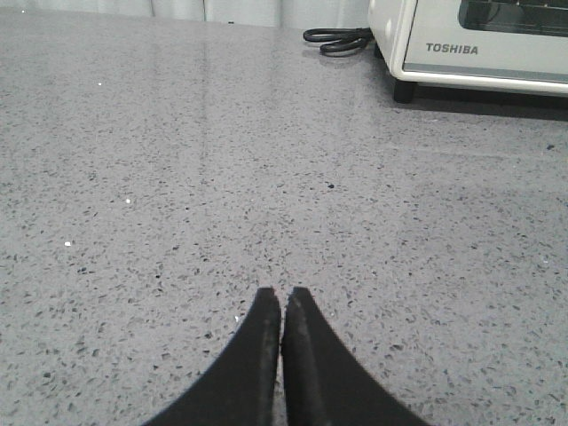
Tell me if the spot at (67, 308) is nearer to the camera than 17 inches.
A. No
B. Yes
B.
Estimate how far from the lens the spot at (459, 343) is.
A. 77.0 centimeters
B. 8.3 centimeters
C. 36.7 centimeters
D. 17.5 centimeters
D.
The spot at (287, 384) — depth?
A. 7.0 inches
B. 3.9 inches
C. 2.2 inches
B.
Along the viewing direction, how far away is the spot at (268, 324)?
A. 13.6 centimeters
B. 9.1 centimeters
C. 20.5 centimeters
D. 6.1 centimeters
B.
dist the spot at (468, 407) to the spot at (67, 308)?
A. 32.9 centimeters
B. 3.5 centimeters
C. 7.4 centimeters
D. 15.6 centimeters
D.
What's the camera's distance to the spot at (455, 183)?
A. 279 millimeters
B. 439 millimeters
A.
